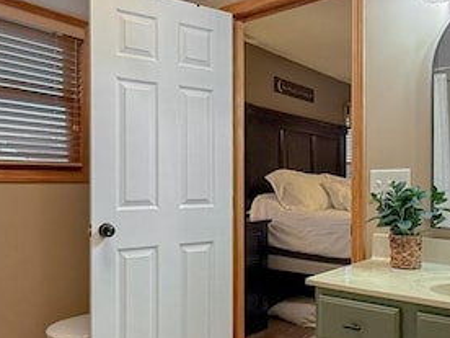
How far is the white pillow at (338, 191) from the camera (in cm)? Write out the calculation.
Edges: (336, 175), (336, 209)
Real span: about 35.1 cm
Span in the image = 209 - 175 = 34 px
Focal length: about 430 px
Depth = focal length * real span / span in the image = 430 * 35.1 / 34 = 443.9 cm
